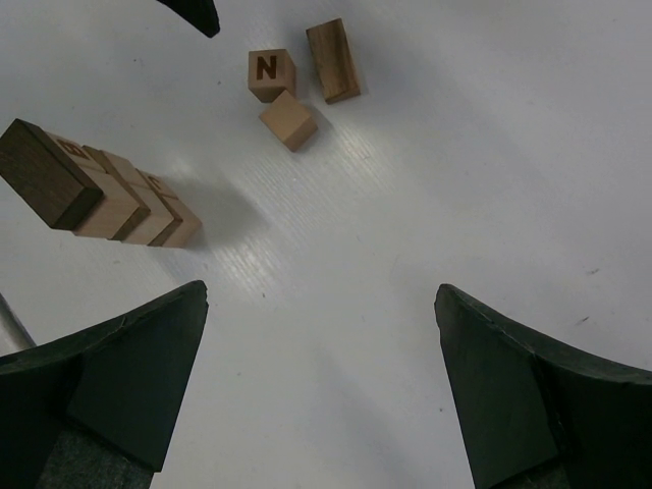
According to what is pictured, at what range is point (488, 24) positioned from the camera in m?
0.31

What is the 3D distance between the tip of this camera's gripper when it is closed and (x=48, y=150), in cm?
17.5

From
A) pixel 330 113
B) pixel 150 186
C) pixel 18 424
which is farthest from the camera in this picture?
pixel 330 113

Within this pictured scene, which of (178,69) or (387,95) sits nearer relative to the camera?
(387,95)

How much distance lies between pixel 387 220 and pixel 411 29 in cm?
15.5

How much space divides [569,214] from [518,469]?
0.26 meters

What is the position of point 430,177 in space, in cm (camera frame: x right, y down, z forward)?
(7.5, -5.0, 31.1)

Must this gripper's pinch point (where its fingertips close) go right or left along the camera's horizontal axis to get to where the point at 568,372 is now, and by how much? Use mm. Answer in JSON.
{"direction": "right", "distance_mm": 47}

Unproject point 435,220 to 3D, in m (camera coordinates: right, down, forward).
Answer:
(0.078, -0.017, 0.309)

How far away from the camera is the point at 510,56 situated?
1.004 feet

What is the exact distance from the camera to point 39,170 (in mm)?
212

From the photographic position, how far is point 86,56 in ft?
1.19

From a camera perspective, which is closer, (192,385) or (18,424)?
(18,424)

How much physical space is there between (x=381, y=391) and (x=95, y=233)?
22.8 cm

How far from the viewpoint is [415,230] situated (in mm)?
312

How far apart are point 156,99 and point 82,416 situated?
333 mm

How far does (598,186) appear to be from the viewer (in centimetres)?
29.3

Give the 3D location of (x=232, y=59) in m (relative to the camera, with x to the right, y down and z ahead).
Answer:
(-0.087, -0.156, 0.341)

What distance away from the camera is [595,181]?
0.29 m

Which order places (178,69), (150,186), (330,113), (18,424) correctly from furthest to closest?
(178,69) > (330,113) > (150,186) > (18,424)

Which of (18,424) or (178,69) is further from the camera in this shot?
(178,69)

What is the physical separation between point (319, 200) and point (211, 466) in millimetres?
236

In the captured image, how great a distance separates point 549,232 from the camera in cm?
29.6

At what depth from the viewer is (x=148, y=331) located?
10.5 cm

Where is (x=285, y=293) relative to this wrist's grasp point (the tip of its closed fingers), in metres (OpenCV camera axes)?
(-0.034, 0.023, 0.176)

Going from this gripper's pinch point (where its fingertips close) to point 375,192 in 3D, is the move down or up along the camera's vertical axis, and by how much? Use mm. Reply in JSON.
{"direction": "up", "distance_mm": 58}

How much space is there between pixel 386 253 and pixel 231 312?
0.446 ft
